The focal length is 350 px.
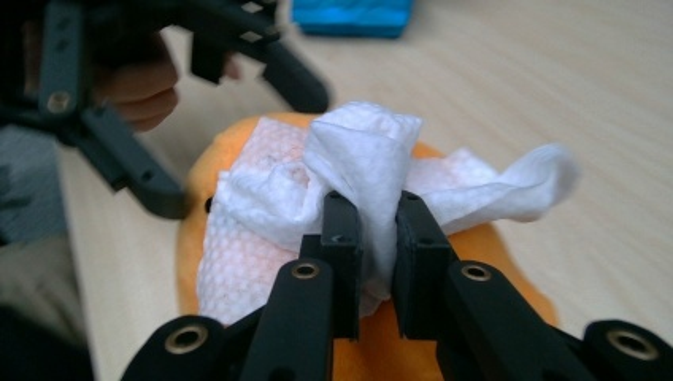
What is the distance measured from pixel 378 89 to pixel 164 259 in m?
0.21

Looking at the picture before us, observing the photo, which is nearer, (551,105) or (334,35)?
(551,105)

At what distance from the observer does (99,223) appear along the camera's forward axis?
22.6 centimetres

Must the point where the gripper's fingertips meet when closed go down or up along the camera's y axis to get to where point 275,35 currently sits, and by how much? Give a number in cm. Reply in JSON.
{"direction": "up", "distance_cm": 7.9}

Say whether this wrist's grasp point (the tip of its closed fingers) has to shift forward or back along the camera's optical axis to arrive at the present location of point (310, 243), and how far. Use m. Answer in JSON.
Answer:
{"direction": "back", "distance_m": 0.033}

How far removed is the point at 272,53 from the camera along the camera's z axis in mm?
160

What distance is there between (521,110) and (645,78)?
0.380ft

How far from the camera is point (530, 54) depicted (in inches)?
12.32

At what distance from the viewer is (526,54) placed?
0.31m

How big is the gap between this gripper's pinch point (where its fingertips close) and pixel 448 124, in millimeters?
180

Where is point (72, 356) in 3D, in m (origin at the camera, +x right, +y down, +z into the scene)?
(-0.200, 0.126, 0.260)

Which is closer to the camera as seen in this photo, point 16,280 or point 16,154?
point 16,280

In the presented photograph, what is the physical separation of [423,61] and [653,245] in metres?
0.22

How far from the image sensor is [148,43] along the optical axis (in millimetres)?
169

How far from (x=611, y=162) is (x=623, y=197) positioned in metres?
0.03

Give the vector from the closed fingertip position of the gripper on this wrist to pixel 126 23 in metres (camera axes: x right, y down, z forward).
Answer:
(-0.102, -0.081, 0.040)

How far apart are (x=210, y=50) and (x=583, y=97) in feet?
0.92

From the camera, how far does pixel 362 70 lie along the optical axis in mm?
312

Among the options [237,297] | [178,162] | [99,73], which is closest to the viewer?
[237,297]

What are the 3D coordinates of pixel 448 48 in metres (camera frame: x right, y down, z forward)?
(0.106, -0.135, 0.326)

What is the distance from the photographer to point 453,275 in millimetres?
66

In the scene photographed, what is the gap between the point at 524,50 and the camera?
1.043 feet

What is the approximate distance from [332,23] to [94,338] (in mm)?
305

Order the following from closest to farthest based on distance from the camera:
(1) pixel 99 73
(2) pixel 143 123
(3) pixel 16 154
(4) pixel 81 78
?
(4) pixel 81 78 → (1) pixel 99 73 → (2) pixel 143 123 → (3) pixel 16 154

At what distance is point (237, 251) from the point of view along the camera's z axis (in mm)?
93

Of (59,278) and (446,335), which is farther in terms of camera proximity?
(59,278)

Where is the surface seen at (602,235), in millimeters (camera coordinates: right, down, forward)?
(158, 27, 203)
